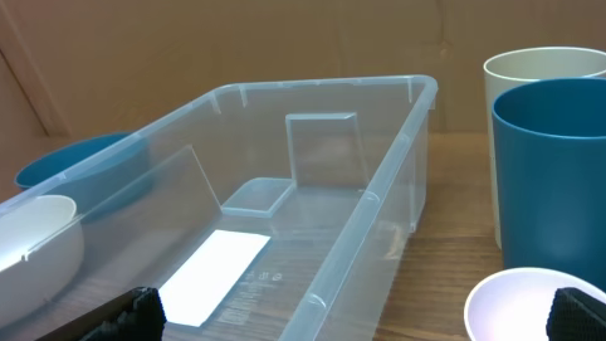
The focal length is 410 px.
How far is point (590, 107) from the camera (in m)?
0.26
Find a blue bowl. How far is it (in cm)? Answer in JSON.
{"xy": [99, 189], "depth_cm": 35.2}
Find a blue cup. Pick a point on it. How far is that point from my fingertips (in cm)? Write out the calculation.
Where the fingertips would meet: pixel (348, 313), depth ≈ 9.5 cm
Blue cup: pixel (581, 127), depth ≈ 26.8 cm
Forward = object depth - fingertip depth = 26.8 - 9.5 = 17.3 cm
Right of the fingertips ≈ 15.3 cm
Down from the fingertips ≈ -5.8 cm
Straight-line distance = √(forward² + right² + down²) = √(17.3² + 15.3² + (-5.8)²) = 23.8 cm
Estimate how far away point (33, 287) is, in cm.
30.9
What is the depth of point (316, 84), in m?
0.46
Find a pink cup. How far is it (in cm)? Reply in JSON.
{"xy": [508, 303], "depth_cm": 23.1}
